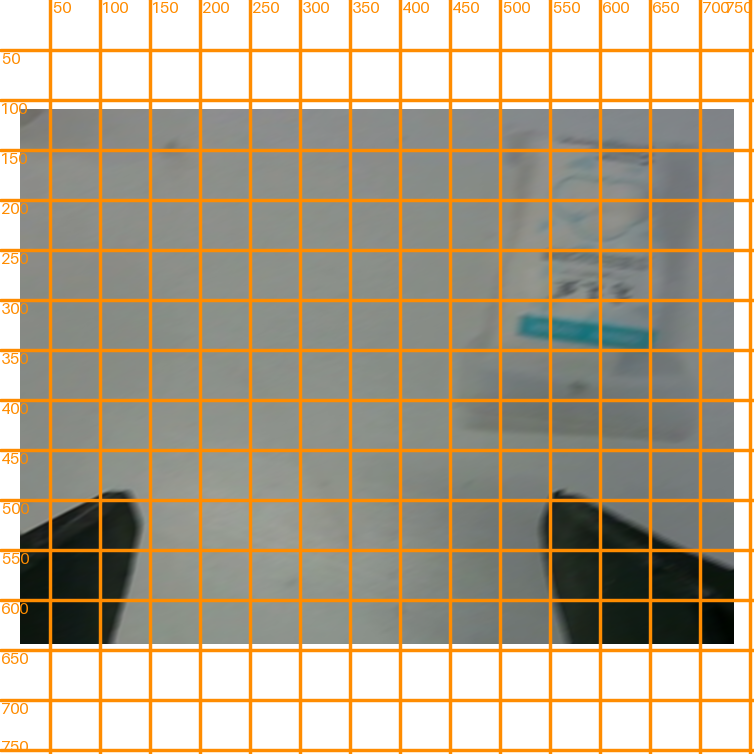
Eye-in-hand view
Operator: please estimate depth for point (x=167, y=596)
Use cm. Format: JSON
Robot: {"result_cm": 32.0}
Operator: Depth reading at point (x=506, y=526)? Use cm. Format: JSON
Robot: {"result_cm": 32.5}
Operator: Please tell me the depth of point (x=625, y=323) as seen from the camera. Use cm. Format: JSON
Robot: {"result_cm": 32.3}
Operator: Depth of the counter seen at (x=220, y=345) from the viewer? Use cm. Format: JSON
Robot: {"result_cm": 36.9}
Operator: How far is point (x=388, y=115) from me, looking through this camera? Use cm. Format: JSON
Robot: {"result_cm": 42.1}
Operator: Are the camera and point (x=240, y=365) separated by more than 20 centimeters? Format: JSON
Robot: {"result": true}
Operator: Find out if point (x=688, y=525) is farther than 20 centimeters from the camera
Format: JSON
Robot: {"result": true}
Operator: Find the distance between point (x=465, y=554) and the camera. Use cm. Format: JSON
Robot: {"result_cm": 32.1}
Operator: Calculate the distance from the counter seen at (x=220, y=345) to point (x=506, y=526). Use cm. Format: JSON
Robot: {"result_cm": 17.6}
